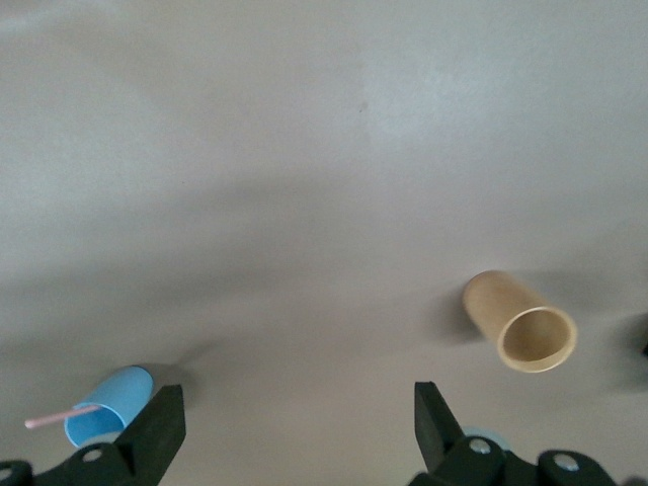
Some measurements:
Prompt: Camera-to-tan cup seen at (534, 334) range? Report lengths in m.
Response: 0.477 meters.

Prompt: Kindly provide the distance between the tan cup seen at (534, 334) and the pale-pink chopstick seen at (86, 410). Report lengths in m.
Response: 0.552 meters.

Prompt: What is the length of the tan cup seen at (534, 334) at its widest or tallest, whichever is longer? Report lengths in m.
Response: 0.141 meters.

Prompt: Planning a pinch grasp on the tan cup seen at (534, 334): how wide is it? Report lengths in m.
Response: 0.077 meters.

